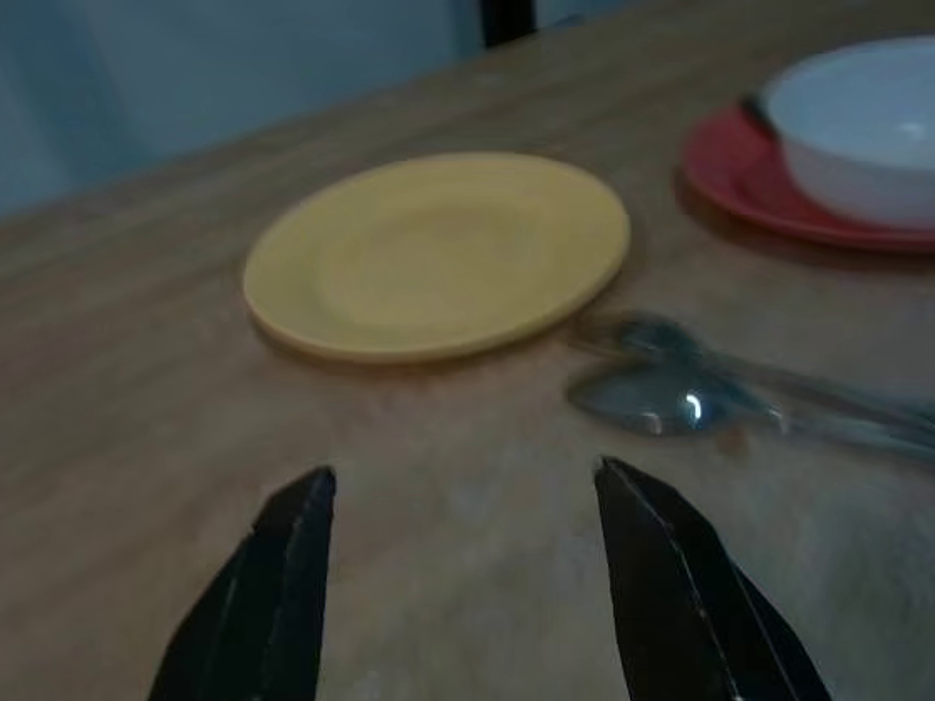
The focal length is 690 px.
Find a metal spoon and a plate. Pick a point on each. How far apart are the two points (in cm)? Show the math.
Metal spoon: at (647, 398), depth: about 24.8 cm
Plate: at (449, 255), depth: about 36.3 cm
Gap in the image plane: about 10.0 cm
Depth gap = 36.3 - 24.8 = 11.5 cm
Total distance = sqrt(gap in the image plane^2 + depth gap^2) = sqrt(10.0^2 + 11.5^2) = 15.2 cm
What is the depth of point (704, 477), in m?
0.216
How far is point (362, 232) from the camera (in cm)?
39.2
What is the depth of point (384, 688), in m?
0.181
